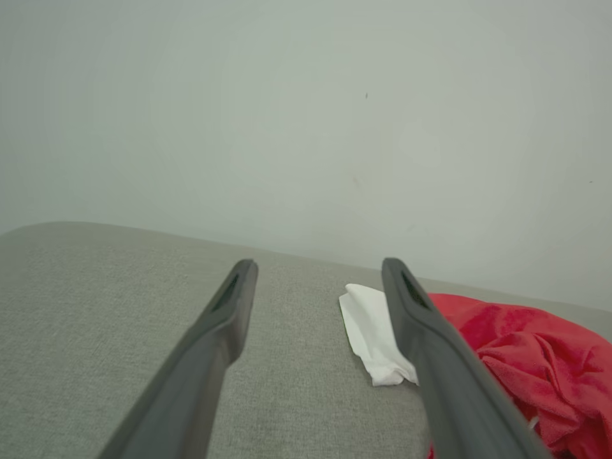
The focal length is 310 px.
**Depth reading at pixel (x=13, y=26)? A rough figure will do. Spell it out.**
fifty-four centimetres

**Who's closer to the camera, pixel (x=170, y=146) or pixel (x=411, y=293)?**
pixel (x=411, y=293)

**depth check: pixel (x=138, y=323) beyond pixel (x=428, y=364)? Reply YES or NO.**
YES

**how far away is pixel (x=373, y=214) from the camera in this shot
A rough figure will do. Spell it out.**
sixty-nine centimetres

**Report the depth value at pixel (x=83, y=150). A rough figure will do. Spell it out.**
sixty-two centimetres

